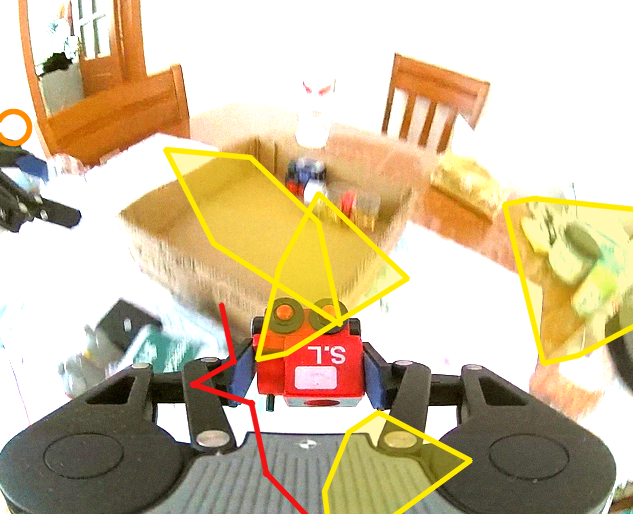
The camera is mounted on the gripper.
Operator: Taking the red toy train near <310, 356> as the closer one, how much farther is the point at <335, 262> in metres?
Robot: 0.235 m
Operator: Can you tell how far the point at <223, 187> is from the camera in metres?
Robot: 0.439 m
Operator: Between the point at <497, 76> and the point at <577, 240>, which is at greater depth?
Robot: the point at <497, 76>
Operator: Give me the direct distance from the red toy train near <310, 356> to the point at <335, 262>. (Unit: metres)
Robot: 0.239 m
